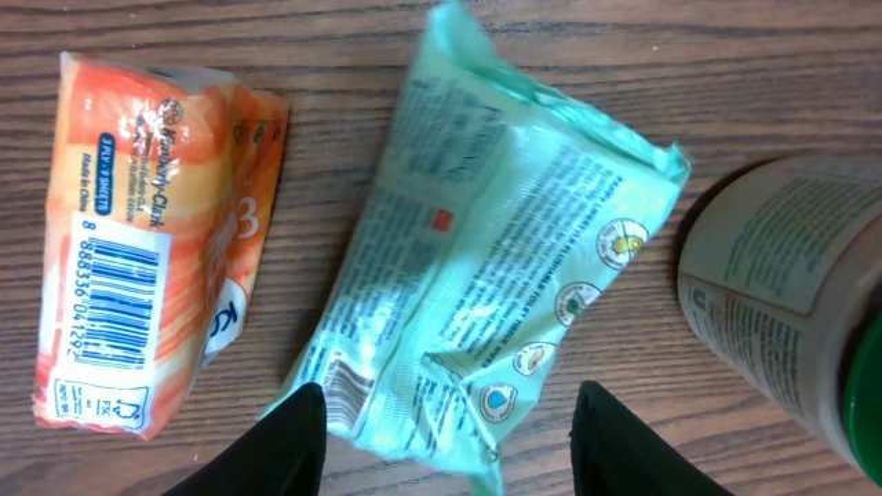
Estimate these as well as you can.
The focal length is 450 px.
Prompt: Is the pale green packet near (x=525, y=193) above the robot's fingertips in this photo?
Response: Yes.

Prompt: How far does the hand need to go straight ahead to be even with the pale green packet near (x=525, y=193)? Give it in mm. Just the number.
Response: 16

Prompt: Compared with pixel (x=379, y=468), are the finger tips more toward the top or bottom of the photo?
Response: Top.

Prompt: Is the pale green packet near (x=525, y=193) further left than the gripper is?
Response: No.

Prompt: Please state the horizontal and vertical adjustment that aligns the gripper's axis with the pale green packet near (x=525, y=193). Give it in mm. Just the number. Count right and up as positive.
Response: (18, 42)

